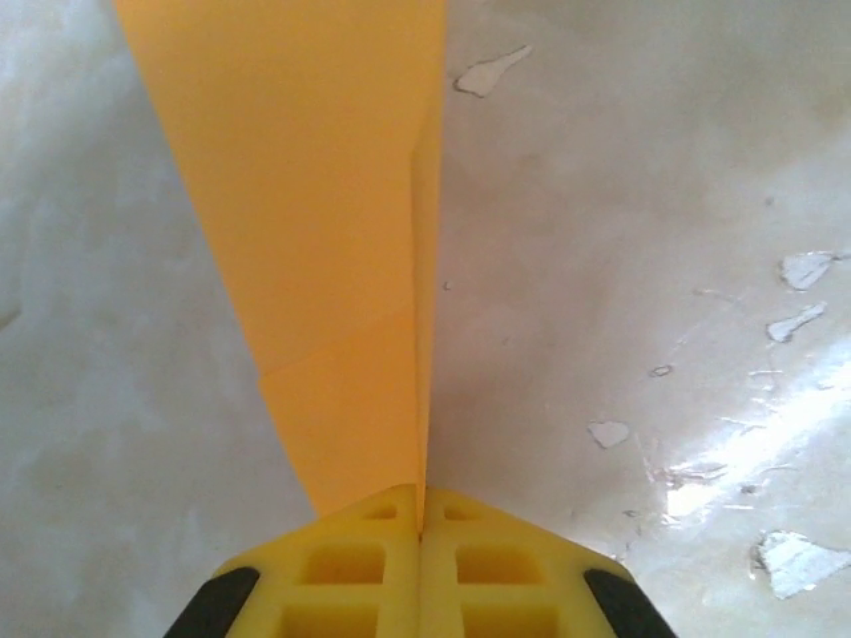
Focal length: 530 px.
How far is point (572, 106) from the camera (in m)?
0.105
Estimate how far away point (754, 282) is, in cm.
9.9
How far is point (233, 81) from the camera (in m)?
0.120
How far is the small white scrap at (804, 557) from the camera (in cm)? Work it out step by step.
True size ~ 1.1 cm
Endpoints: (790, 532), (817, 581)
Apparent size = sqrt((817 - 790)**2 + (581 - 532)**2) = 56 px
Distance from the camera = focal length * true size / apparent size = 530 * 1.1 / 56 = 10.4 cm
